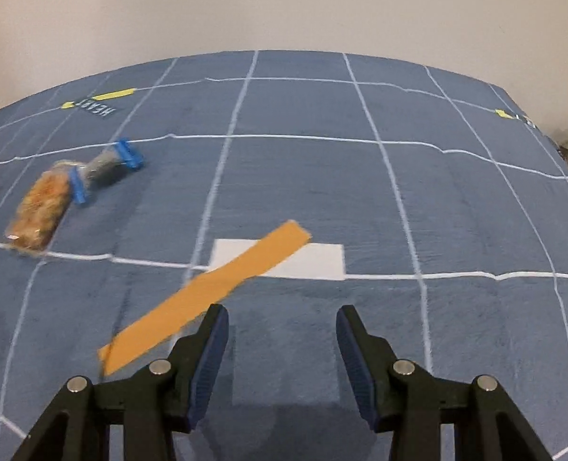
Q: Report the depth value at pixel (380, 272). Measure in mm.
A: about 154 millimeters
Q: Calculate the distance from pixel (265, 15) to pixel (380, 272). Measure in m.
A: about 0.383 meters
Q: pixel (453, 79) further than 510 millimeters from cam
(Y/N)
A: N
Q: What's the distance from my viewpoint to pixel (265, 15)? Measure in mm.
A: about 332 millimeters
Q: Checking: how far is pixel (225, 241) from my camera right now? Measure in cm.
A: about 16.8 centimeters
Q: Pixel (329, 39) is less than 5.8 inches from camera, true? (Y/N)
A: N
